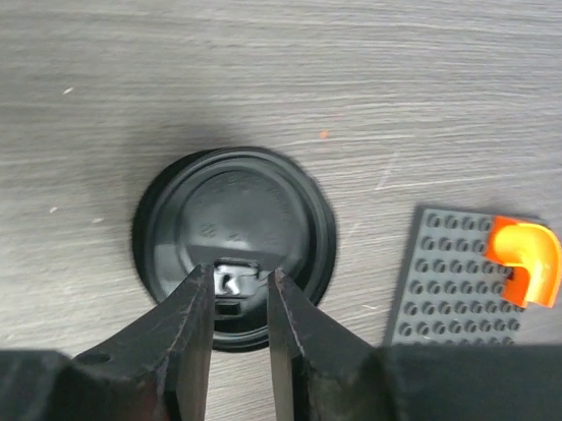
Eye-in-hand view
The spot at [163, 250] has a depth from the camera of 19.1 cm.
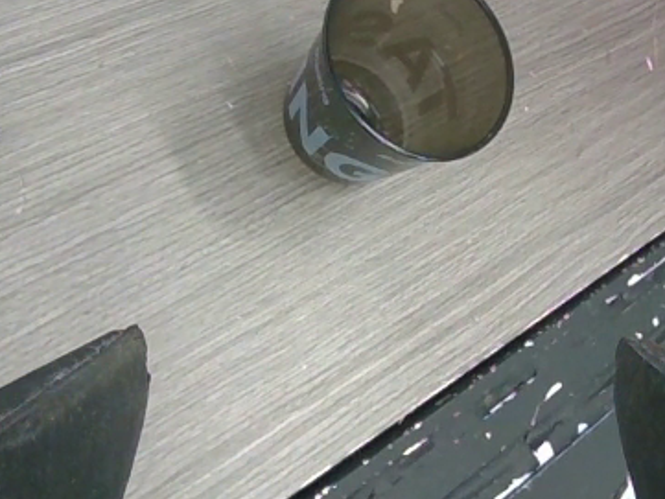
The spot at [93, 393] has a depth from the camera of 12.5 cm.
